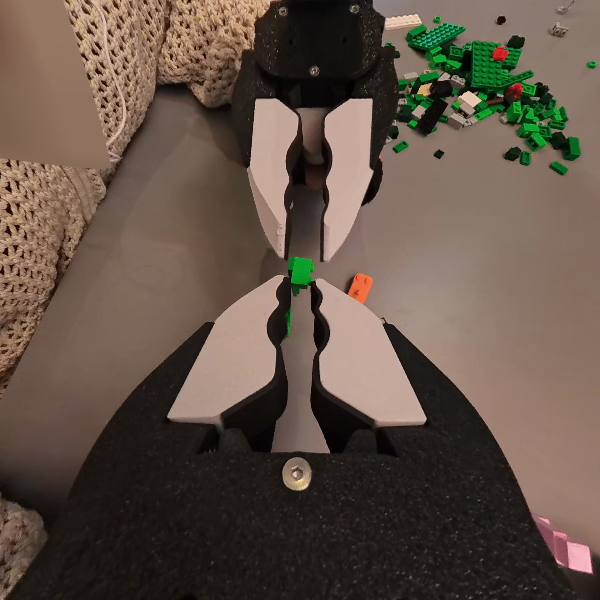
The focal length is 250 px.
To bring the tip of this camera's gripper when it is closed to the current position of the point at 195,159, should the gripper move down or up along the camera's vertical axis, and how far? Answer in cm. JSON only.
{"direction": "up", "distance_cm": 13.6}

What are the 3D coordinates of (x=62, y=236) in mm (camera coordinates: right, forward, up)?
(-199, 210, 53)

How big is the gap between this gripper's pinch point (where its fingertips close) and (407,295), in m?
0.128

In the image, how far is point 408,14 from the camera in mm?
333

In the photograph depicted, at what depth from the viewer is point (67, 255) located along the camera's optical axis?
0.733ft

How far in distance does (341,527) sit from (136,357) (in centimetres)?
21.5

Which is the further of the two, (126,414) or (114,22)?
(114,22)

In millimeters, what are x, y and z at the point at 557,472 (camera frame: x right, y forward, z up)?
(194, 190, -130)

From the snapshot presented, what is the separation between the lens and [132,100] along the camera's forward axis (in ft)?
0.774

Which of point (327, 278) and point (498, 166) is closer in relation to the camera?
point (327, 278)

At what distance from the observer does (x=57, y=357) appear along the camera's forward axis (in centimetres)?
20.3

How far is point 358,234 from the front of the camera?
0.794 feet

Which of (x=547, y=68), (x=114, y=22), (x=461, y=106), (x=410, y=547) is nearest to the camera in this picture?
(x=410, y=547)

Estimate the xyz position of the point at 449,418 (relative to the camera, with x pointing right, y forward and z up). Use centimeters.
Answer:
(3.8, 6.4, -3.0)

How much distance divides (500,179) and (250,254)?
271 millimetres

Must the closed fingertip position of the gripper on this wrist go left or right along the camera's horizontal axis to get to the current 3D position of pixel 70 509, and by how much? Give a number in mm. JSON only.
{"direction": "left", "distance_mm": 43}

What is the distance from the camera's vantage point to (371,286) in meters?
0.228

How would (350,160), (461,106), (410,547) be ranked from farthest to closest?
(461,106), (350,160), (410,547)

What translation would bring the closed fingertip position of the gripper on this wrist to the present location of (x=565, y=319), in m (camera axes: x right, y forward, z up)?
(0.235, 0.080, -0.027)

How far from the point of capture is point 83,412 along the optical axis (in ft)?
0.633

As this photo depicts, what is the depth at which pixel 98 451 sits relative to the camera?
56mm

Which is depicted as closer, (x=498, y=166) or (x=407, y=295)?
(x=407, y=295)

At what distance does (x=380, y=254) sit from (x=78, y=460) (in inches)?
11.46

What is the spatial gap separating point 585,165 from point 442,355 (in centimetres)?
27.6

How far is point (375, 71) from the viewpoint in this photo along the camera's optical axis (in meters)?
0.141

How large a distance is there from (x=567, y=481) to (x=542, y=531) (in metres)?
0.056

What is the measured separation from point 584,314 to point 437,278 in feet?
0.434
